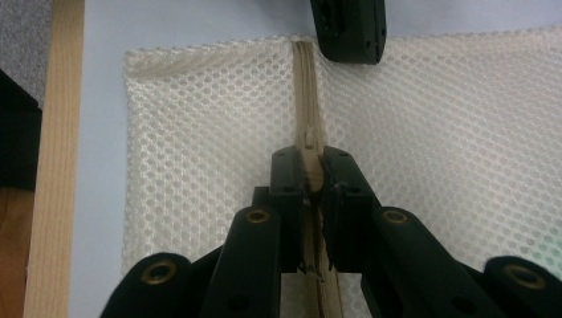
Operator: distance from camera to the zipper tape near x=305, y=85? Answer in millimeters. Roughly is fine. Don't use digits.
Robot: one hundred twenty millimetres
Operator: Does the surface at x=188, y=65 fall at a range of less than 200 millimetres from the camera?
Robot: yes
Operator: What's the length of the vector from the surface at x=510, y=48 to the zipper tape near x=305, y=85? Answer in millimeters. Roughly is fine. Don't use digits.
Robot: one hundred eight millimetres
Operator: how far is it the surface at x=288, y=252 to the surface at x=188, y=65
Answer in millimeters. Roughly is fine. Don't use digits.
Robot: ninety-five millimetres
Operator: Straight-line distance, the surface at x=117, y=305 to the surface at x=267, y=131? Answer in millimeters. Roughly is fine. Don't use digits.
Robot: seventy-three millimetres
